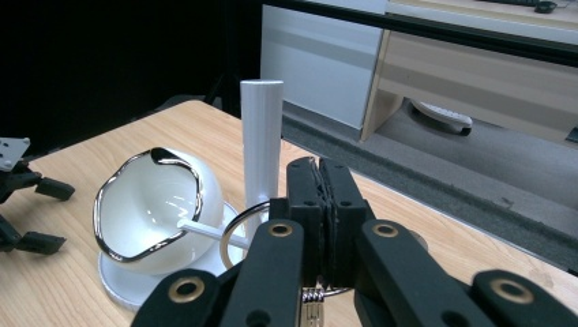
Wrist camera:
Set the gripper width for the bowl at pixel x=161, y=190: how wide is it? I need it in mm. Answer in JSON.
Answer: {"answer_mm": 124}
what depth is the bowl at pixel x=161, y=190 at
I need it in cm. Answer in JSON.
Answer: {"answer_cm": 36.2}
